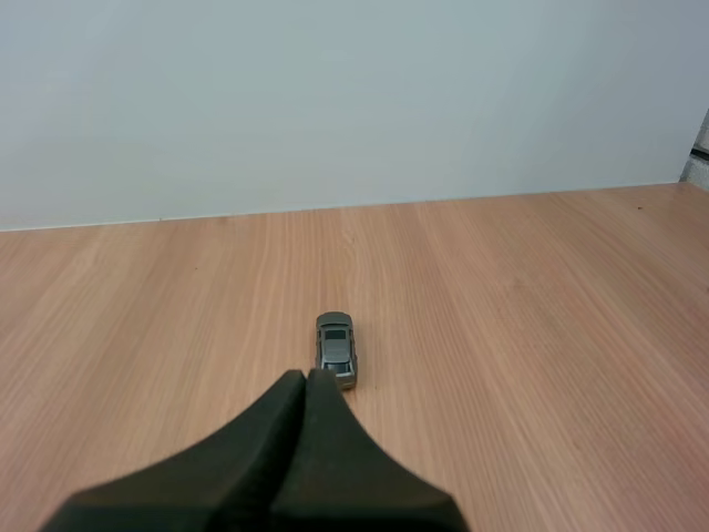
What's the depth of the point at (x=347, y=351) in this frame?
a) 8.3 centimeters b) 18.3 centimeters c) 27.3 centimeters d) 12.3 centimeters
c)
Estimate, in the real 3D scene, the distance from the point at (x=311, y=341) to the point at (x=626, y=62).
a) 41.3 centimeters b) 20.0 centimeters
a)
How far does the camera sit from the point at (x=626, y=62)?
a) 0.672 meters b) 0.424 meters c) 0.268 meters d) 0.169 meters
b)
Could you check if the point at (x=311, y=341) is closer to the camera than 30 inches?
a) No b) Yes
b)
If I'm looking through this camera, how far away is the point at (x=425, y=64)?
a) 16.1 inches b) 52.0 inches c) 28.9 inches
a)
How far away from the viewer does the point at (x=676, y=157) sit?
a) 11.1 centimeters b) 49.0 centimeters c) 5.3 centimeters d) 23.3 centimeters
b)
